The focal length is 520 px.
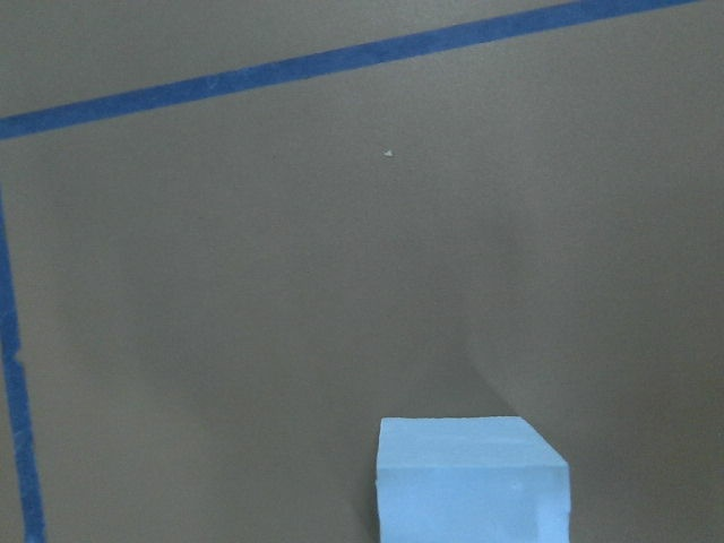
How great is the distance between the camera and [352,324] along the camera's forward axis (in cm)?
22.3

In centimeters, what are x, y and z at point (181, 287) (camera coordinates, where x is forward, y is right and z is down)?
(22.9, -7.9, 0.8)

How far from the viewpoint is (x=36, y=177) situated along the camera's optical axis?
0.234m

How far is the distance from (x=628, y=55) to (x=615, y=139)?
0.036 meters

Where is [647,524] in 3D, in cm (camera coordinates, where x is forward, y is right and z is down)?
(21.4, 11.8, 10.5)

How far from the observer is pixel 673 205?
0.216 meters

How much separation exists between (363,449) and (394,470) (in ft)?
0.204

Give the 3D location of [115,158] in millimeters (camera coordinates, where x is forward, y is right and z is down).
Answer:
(232, -110, -49)

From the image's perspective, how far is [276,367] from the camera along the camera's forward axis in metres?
0.225

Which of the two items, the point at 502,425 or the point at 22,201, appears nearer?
the point at 502,425

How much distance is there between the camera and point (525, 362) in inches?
8.65

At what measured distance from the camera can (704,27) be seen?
0.712ft

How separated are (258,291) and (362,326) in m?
0.048

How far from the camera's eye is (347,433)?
22.3cm

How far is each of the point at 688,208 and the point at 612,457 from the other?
10.8cm

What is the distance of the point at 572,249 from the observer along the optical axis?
8.62 inches

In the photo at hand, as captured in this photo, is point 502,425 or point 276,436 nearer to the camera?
point 502,425

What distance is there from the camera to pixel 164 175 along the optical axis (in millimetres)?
230

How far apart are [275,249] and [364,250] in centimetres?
3.9

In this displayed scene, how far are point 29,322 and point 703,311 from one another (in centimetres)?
29.0
